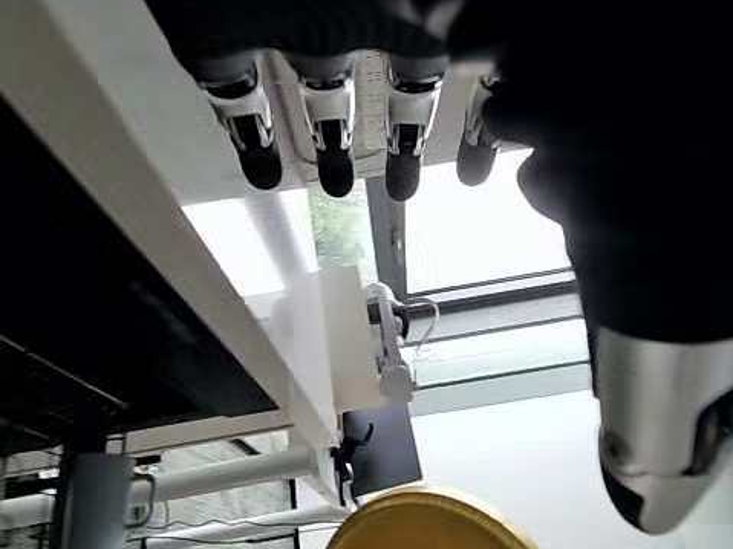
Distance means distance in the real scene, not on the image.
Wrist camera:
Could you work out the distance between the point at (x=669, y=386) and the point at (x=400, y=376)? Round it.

95 centimetres

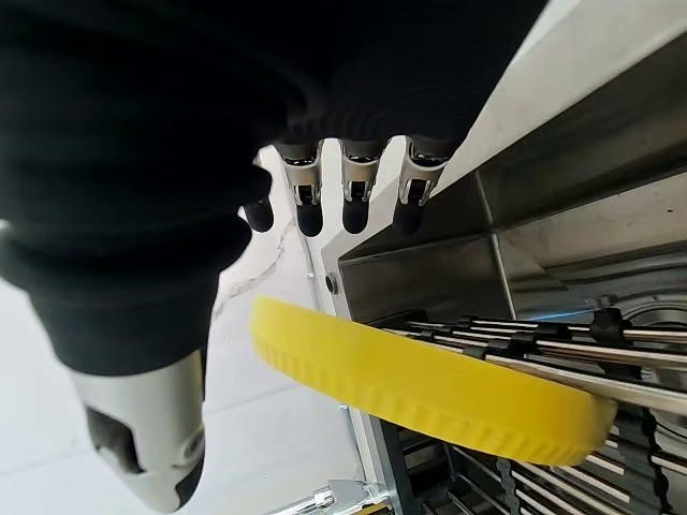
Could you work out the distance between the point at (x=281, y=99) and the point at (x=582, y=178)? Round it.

20 centimetres

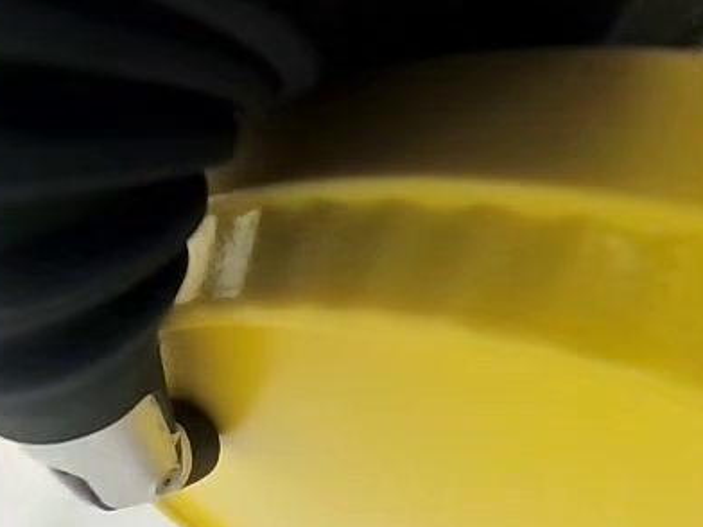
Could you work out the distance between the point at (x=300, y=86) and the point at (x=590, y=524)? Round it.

10 centimetres

